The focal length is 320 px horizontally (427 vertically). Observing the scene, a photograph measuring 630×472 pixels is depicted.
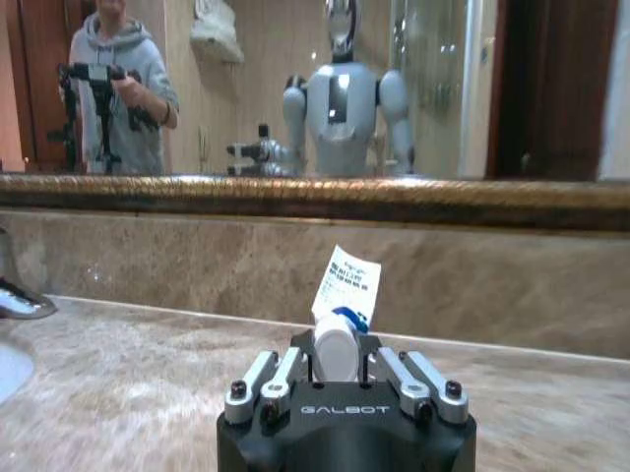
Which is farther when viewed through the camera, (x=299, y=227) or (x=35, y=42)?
(x=35, y=42)

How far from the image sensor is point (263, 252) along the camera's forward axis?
0.52 m

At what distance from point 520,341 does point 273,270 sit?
14.69 inches

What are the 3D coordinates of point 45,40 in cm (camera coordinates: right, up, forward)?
(-169.4, 95.0, 198.1)

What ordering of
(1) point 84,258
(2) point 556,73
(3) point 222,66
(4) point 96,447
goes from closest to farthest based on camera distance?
(4) point 96,447
(1) point 84,258
(2) point 556,73
(3) point 222,66

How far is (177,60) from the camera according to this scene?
2.16 m

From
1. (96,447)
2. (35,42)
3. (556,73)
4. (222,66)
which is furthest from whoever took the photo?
(222,66)

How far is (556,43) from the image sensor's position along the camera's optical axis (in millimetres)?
1151

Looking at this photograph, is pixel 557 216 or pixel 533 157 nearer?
pixel 557 216

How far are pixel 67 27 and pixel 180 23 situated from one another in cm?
64.9

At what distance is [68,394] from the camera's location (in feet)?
1.19

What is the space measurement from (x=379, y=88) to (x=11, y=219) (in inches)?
44.63

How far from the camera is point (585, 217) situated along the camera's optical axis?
415mm

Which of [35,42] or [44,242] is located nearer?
[44,242]

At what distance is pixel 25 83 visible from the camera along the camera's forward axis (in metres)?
2.04

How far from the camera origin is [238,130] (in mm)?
2967

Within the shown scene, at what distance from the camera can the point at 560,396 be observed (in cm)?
36.3

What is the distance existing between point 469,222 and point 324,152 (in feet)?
3.00

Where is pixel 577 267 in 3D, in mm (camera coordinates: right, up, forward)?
(348, -24, 427)

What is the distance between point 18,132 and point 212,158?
121.8 cm

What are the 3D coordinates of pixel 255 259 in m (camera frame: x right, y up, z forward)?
(-0.102, -0.019, 0.524)

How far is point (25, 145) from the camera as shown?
2089 mm

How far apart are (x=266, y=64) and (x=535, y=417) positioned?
2.98m
